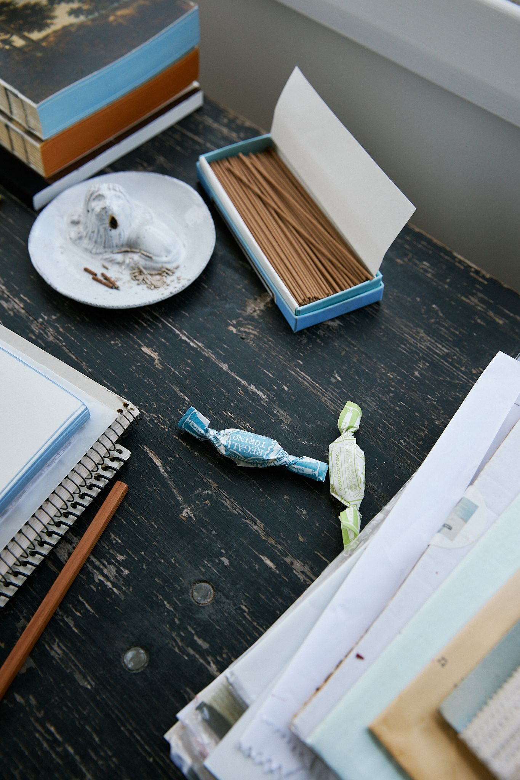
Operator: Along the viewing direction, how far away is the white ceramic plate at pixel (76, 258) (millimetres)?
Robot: 505 millimetres.
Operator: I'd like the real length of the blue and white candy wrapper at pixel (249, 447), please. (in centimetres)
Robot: 8 centimetres.
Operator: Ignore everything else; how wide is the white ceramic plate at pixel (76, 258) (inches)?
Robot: 4 inches.
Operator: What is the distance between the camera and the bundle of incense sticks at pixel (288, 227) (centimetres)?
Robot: 52 centimetres.
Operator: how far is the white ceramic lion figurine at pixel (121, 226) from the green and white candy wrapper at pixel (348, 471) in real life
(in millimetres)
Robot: 189 millimetres.
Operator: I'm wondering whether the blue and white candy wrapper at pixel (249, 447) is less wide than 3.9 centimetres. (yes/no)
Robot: Yes.
